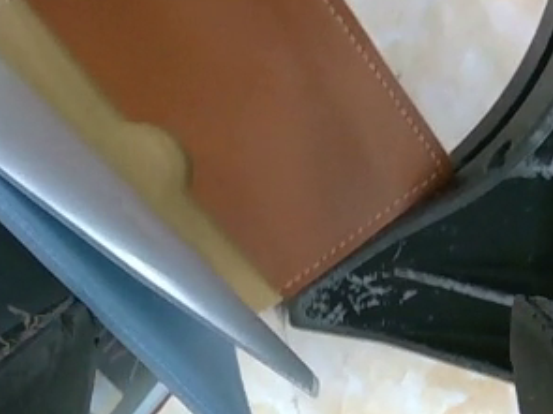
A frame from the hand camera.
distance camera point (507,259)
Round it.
21 centimeters

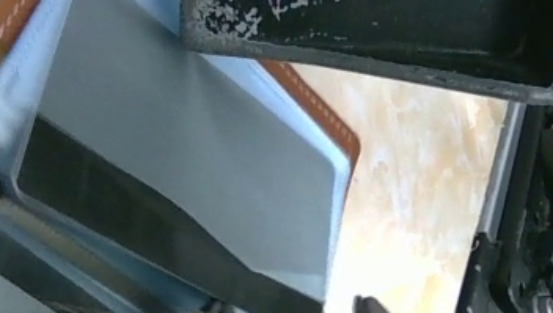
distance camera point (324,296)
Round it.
18 centimeters

